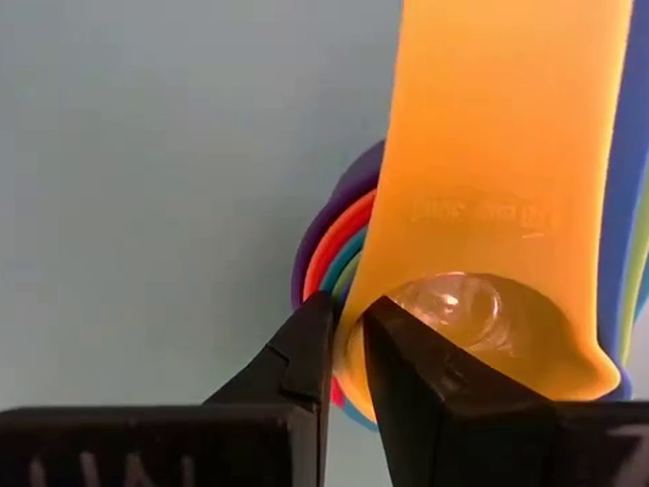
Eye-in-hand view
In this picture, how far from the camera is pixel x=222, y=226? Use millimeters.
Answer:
Around 157 millimeters.
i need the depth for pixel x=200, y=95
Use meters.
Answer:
Around 0.163 meters.
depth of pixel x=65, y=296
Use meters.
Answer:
Around 0.142 meters.
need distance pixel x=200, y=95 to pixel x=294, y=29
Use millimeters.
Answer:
Around 48 millimeters.
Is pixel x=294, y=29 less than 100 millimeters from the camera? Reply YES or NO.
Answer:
NO.
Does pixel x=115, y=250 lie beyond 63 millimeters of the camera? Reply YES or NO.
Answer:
YES.
